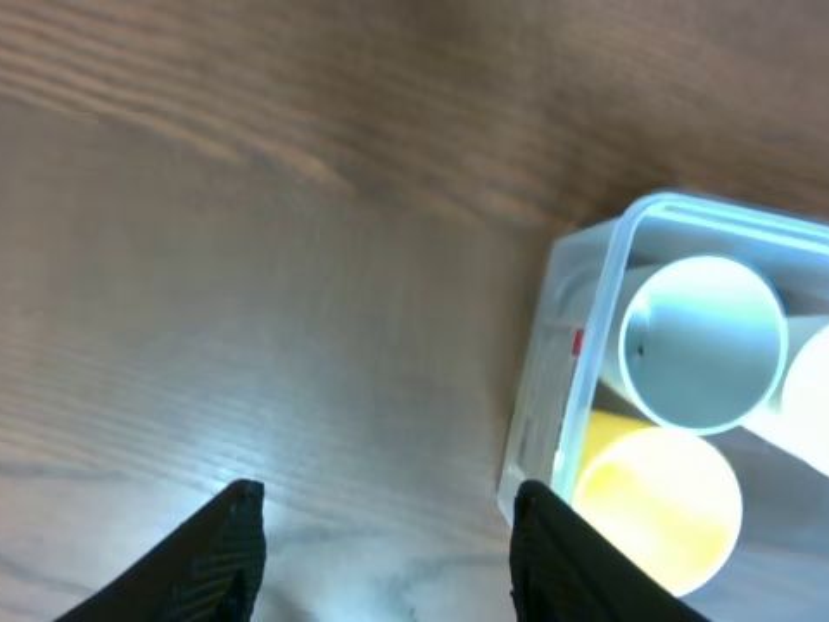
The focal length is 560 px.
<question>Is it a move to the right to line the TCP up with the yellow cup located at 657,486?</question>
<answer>yep</answer>
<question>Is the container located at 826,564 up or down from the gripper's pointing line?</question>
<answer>The gripper should go down.</answer>
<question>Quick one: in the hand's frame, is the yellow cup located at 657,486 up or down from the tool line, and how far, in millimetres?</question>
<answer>The gripper should go 121 millimetres down.</answer>
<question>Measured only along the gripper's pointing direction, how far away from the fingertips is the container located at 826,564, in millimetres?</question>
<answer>Still 174 millimetres.</answer>
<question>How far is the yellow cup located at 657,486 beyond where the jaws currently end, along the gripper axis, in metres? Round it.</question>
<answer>Estimated 0.13 metres.</answer>
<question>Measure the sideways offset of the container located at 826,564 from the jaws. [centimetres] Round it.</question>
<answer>Approximately 28 centimetres right.</answer>
